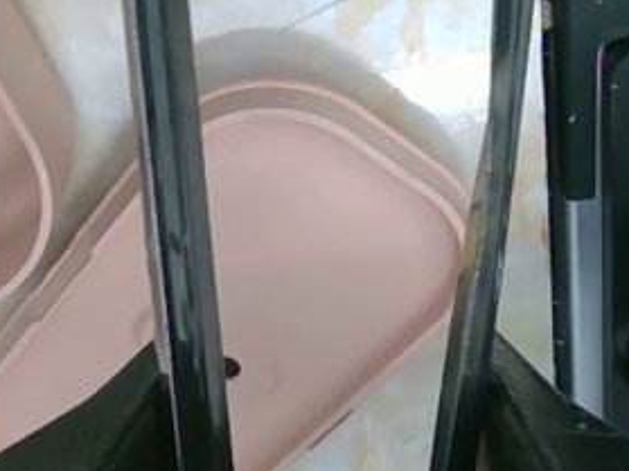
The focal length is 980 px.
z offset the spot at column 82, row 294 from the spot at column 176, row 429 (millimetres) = 178
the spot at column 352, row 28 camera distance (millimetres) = 260
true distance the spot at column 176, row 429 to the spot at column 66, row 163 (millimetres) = 162
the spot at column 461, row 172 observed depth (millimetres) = 281
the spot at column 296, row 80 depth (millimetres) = 266
